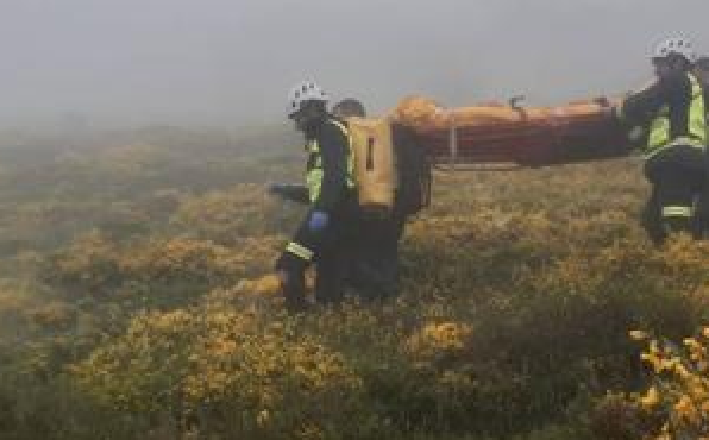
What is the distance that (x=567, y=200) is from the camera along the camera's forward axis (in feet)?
52.3

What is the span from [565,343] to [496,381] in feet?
2.16

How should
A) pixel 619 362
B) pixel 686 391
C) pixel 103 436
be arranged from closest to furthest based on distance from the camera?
pixel 686 391
pixel 103 436
pixel 619 362

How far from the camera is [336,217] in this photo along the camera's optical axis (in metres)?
11.0

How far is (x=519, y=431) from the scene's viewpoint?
25.4 ft

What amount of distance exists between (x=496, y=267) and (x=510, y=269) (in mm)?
238

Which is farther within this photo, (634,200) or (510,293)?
(634,200)

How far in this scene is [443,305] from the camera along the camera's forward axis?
423 inches

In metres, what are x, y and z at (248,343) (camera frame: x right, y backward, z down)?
(-0.91, -9.36, 1.06)

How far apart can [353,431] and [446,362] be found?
1.70 meters

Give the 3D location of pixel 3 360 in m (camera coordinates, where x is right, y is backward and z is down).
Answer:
(-3.59, -11.23, 1.43)

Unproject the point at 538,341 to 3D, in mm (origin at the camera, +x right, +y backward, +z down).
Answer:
(1446, -8512, 950)

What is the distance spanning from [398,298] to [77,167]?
19.8 m

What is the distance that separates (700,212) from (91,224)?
13.1 metres

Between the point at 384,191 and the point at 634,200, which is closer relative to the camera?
the point at 384,191

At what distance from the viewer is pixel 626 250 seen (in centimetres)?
1094

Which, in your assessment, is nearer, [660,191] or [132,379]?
[132,379]

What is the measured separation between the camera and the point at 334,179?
10.6m

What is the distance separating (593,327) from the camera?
8524 mm

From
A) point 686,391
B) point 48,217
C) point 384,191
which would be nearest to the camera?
point 686,391

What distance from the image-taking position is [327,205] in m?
10.5

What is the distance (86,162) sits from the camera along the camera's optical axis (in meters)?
29.7

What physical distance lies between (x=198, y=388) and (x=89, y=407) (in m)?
0.86
